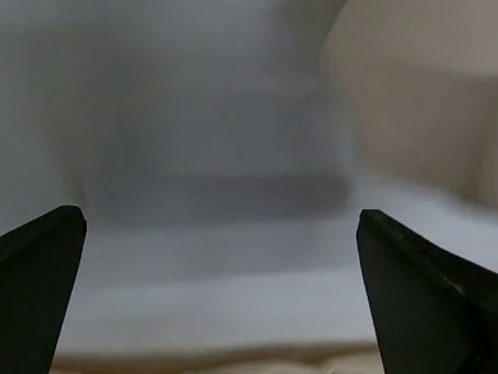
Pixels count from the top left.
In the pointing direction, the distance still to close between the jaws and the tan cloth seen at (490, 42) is 0.8 inches.
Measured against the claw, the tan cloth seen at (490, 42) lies right.
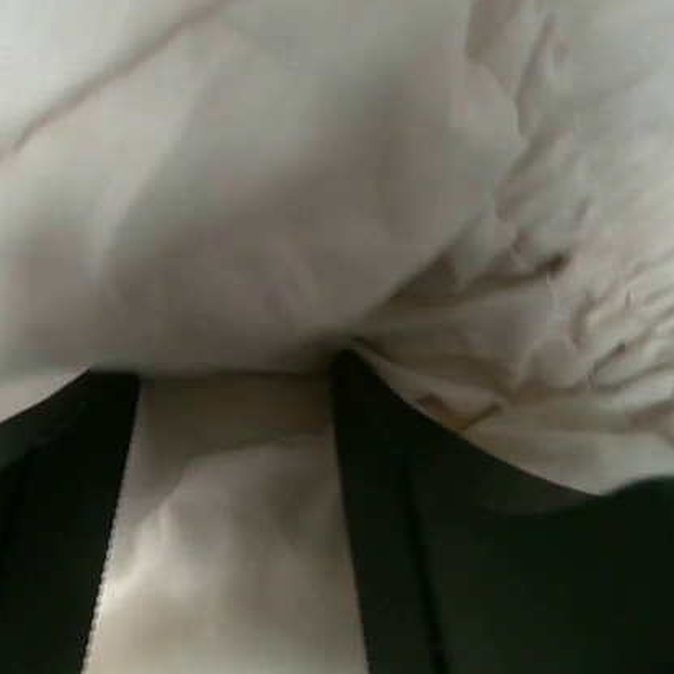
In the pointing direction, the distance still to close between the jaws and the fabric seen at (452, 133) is 0.9 inches.
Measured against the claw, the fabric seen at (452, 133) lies right.
